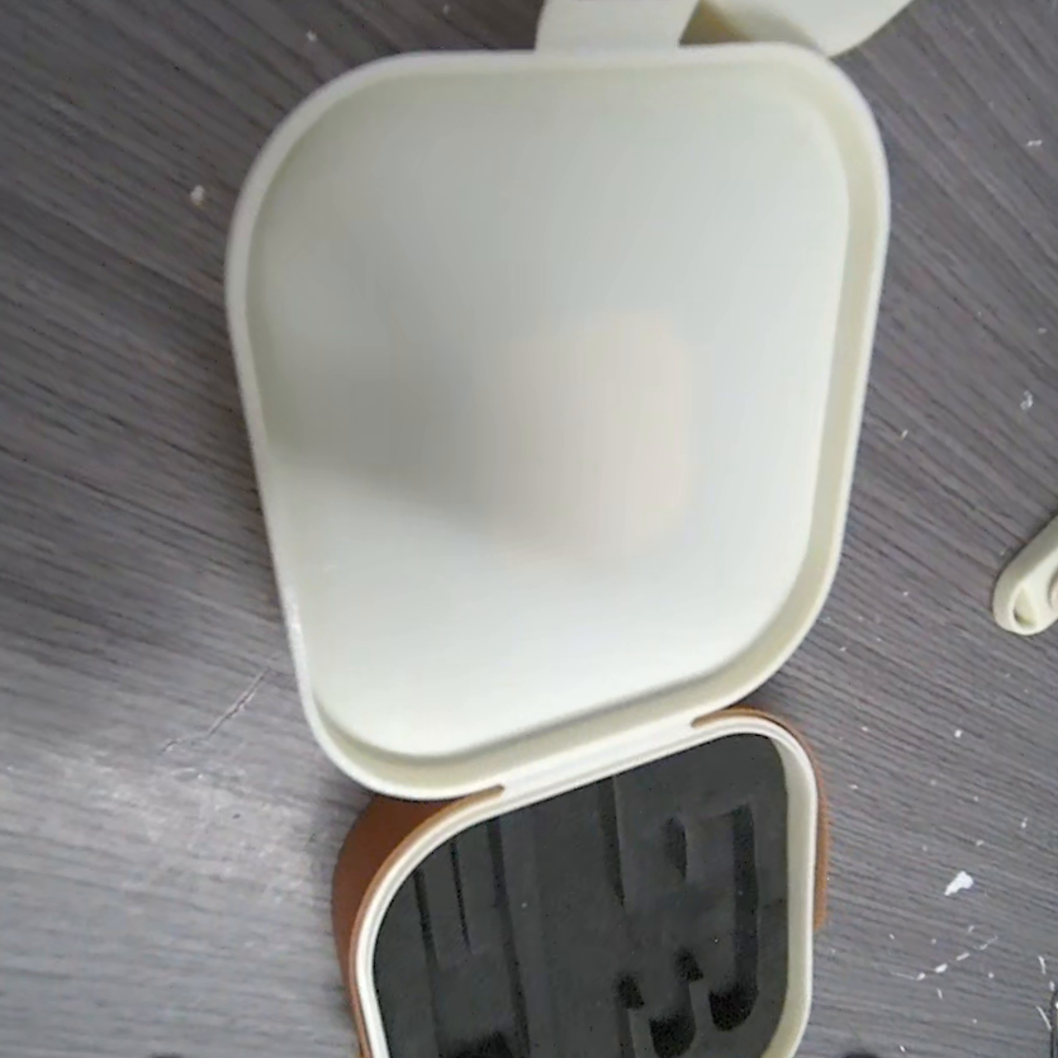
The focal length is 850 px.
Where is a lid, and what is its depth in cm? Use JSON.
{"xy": [560, 252], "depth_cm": 12.2}
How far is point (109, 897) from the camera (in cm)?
15.0
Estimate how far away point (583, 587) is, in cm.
14.9
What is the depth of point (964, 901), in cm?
25.4
